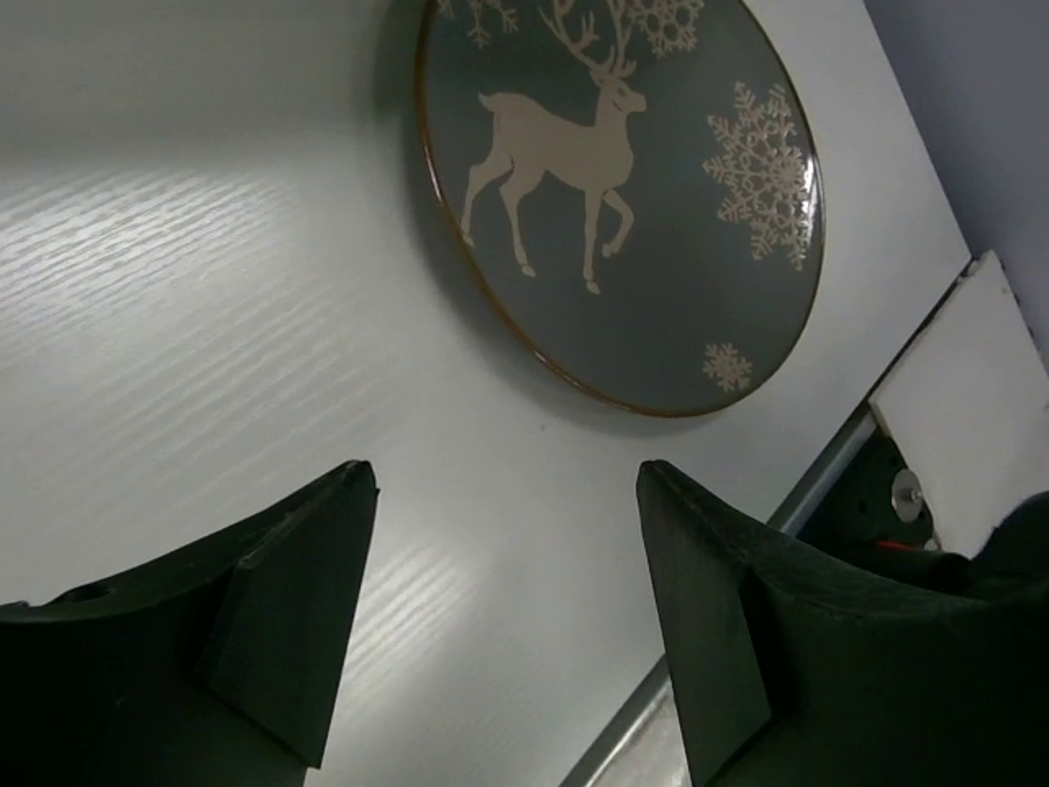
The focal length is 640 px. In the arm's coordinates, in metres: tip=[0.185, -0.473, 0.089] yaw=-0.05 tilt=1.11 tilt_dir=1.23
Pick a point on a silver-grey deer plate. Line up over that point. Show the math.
Silver-grey deer plate: pixel (620, 154)
Spot straight below the gripper: (395, 479)
Offset right in the image ≈ 0.092 m
Offset up in the image ≈ 0.138 m
Image right, in the arm's axes = (cos(yaw), sin(yaw)) = (cos(-0.05), sin(-0.05)) = (0.999, -0.050)
Image up, in the arm's axes = (-sin(yaw), cos(yaw)) = (0.050, 0.999)
Move = offset right · image right + offset up · image up = 0.092 · (0.999, -0.050) + 0.138 · (0.050, 0.999) = (0.099, 0.133) m
New position = tip + move = (0.185, -0.473) + (0.099, 0.133) = (0.284, -0.340) m
Distance to move = √(0.099² + 0.133²) = 0.166 m
Lined up to begin with (within 0.02 m)? 0.166 ≥ 0.02, so no
